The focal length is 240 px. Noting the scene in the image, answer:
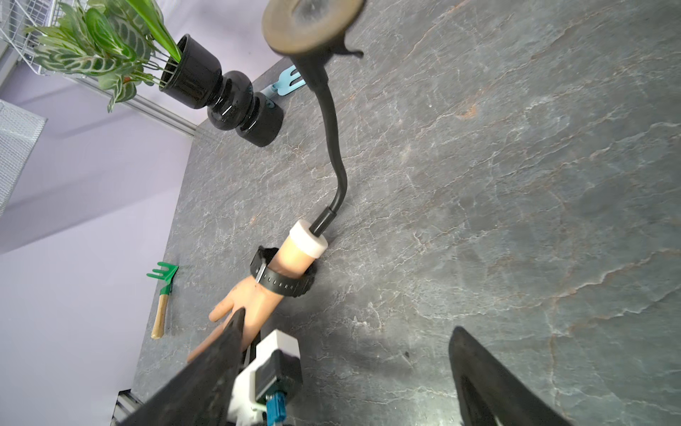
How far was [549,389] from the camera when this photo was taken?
17.2cm

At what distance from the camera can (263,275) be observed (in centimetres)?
26.6

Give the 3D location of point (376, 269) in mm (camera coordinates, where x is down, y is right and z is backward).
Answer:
(66, 40, -275)

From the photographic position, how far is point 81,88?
0.635 meters

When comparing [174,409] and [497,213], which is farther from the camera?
[497,213]

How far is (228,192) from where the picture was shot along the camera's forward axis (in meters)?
0.537

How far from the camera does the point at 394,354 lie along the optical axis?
0.786ft

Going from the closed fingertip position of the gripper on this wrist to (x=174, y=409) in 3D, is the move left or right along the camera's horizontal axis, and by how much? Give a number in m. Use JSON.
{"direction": "left", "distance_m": 0.043}

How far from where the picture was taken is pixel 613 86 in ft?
0.649

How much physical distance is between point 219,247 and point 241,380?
12.91 inches

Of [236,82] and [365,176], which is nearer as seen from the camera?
[365,176]

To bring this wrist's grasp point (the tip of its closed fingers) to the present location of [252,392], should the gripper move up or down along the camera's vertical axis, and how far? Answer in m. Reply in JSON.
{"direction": "down", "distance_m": 0.096}

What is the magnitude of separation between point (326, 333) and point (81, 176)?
75.3 cm

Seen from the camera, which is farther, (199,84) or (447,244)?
(199,84)

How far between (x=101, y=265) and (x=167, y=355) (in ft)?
1.017

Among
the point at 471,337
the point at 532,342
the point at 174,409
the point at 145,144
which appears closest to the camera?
the point at 174,409

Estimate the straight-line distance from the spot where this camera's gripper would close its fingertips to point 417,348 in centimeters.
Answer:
17.0

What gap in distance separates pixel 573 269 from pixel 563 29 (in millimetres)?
215

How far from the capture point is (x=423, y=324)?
0.761ft

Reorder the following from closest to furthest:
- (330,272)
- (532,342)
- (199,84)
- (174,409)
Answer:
(174,409)
(532,342)
(330,272)
(199,84)

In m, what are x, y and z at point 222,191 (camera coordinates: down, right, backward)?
(-0.035, -0.277, -0.553)

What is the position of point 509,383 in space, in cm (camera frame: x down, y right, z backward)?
(4.6, 4.7, -6.7)

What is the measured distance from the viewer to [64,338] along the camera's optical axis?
0.546 m

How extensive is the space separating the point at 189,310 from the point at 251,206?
249 millimetres

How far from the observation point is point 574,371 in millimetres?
169

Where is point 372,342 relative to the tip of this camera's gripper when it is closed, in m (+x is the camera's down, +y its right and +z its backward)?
(0.084, 0.032, -0.161)

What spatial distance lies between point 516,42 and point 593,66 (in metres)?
0.075
